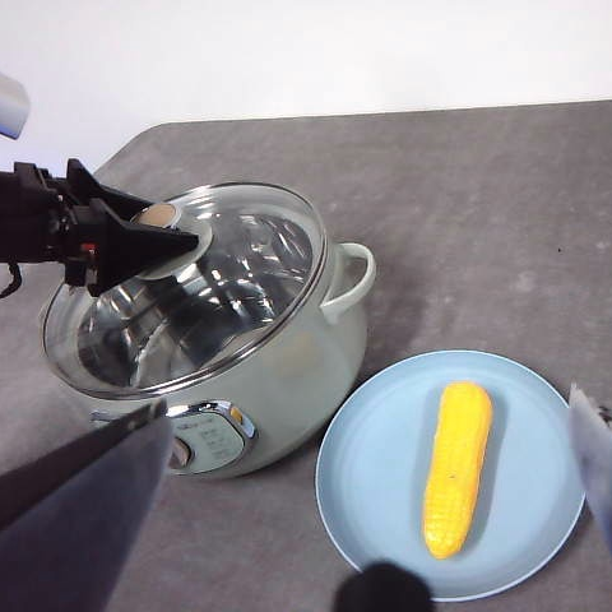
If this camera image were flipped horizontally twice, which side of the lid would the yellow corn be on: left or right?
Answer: Right
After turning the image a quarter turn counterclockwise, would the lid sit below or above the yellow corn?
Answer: Below
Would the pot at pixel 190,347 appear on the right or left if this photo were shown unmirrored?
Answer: Left
